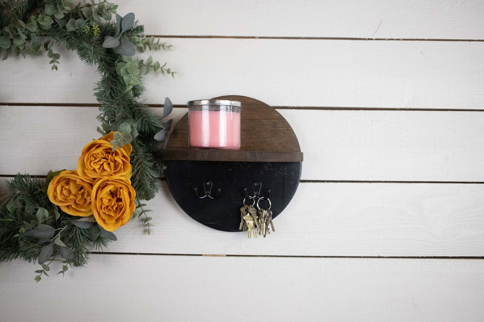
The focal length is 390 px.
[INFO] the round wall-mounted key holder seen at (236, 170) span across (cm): 28.8
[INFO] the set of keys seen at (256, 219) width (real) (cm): 6.6
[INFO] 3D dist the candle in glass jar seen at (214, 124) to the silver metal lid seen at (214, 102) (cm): 4.2
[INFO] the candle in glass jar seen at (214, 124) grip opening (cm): 10.0
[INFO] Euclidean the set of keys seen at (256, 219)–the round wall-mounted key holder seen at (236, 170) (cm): 11.3
